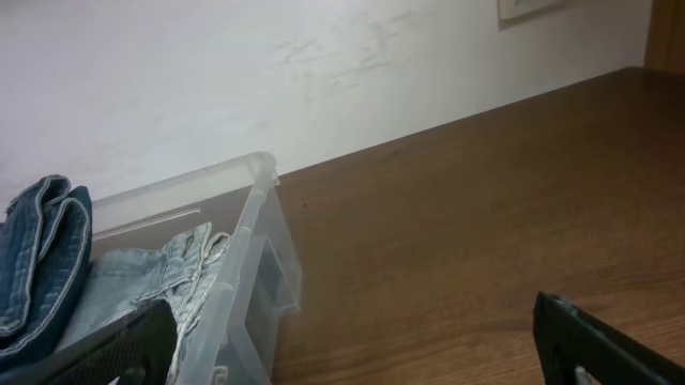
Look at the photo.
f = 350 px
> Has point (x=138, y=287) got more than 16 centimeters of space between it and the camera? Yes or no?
yes
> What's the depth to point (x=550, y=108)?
56.4 centimeters
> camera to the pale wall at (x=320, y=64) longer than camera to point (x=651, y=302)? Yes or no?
yes
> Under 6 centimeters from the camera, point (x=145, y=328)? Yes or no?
no
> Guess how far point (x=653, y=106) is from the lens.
47.7 centimeters
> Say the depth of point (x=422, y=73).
58.6 centimeters
